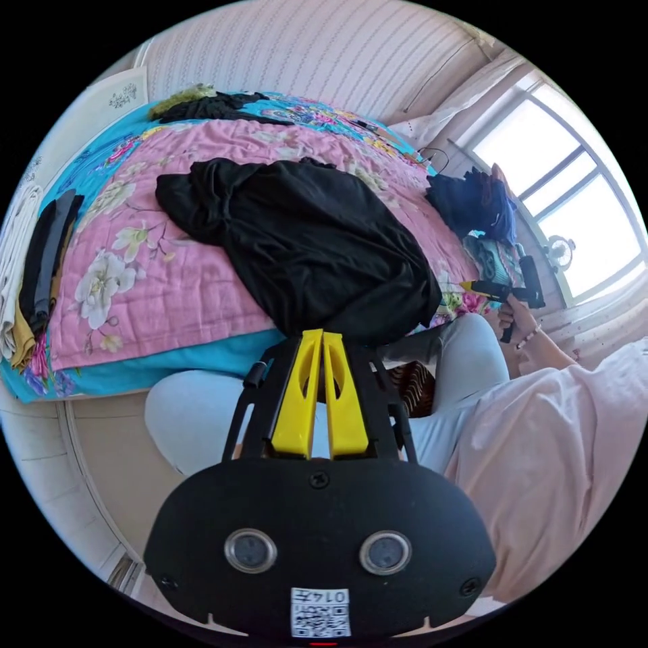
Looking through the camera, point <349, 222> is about 14.4 inches away.
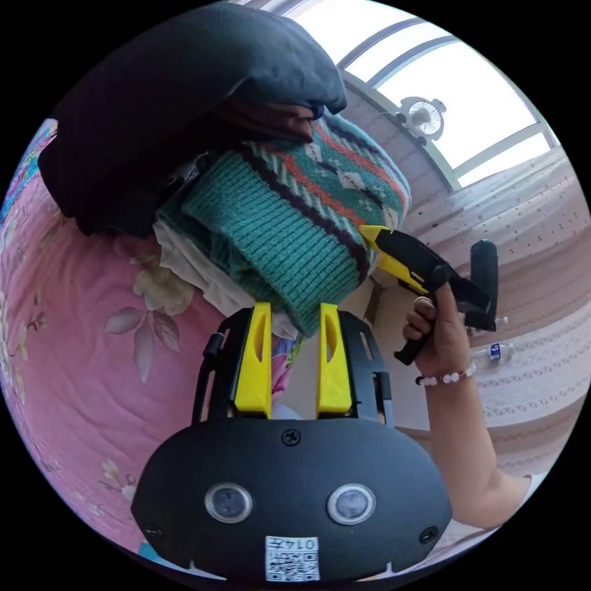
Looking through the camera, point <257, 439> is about 1.7 inches away.
